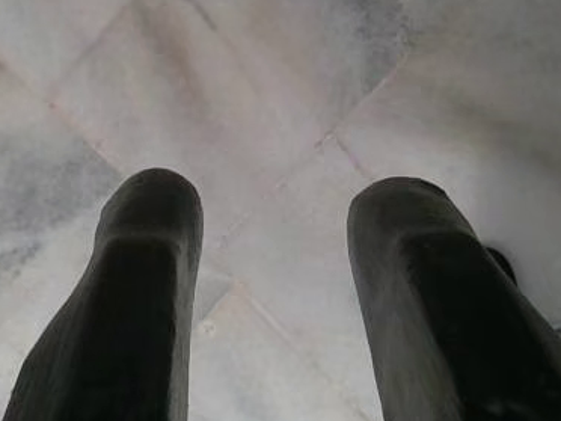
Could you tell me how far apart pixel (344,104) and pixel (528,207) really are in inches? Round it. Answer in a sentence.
The straight-line distance between pixel (344,104) and pixel (528,207) is 8 in.

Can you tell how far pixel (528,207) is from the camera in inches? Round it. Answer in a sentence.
Judging by eye, pixel (528,207) is 25 in from the camera.

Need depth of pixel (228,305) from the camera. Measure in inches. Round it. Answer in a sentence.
The z-distance from the camera to pixel (228,305) is 26 in.

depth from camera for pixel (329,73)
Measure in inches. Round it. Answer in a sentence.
The camera's distance to pixel (329,73) comes out to 25 in.

